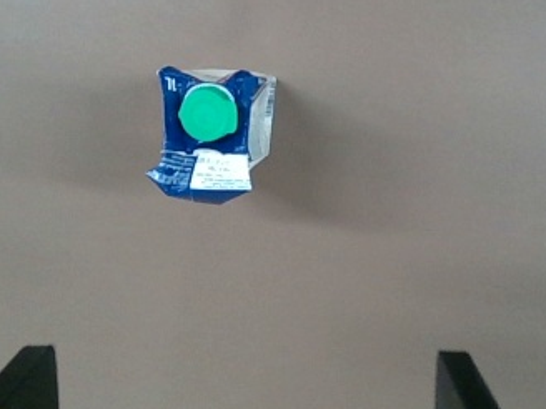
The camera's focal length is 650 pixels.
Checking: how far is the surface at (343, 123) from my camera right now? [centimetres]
56.5
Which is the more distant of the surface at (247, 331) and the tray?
not in this picture
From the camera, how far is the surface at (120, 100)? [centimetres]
57.1
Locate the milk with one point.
(208, 137)
